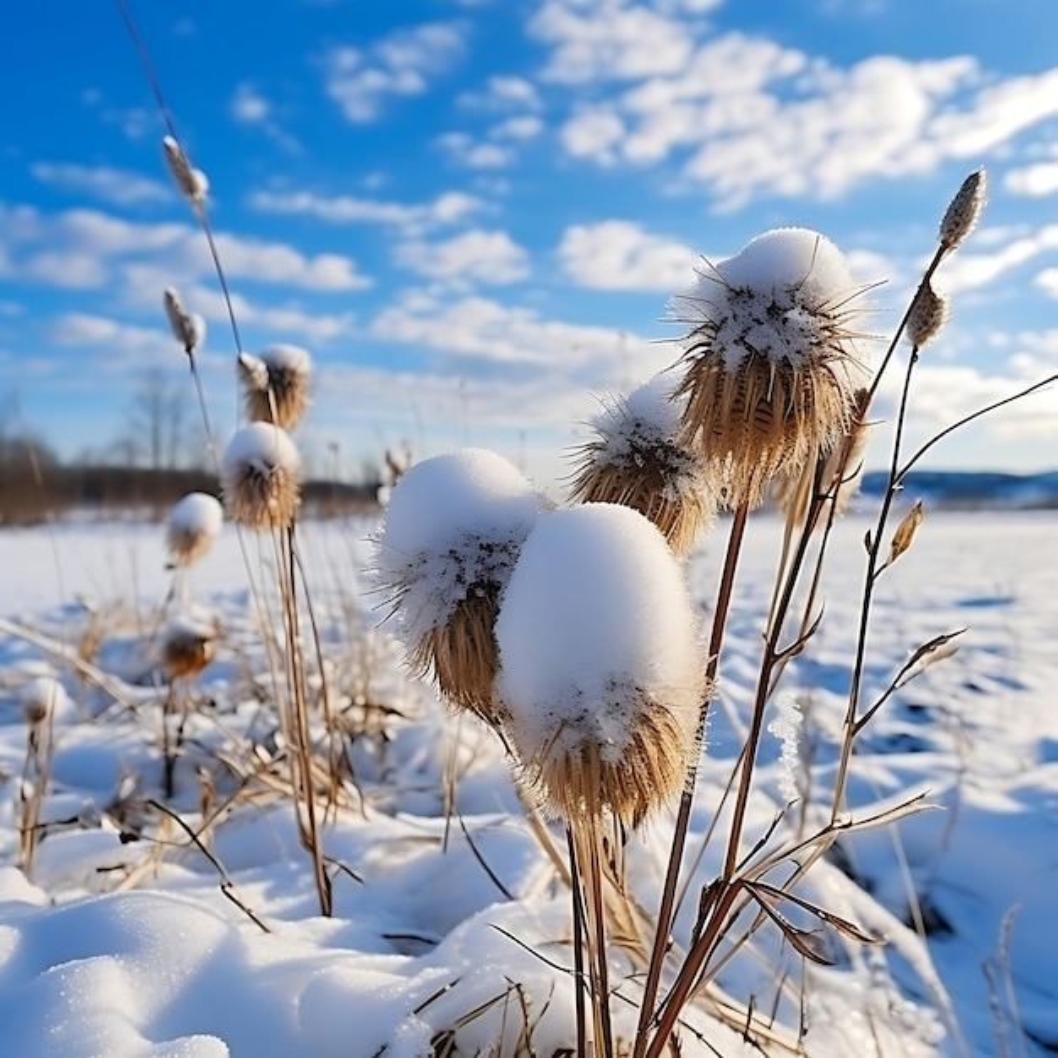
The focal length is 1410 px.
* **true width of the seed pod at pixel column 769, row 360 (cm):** 3.7
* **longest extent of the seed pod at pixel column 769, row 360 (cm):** 5.8
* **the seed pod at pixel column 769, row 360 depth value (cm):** 28.4
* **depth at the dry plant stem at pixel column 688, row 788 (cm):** 30.5
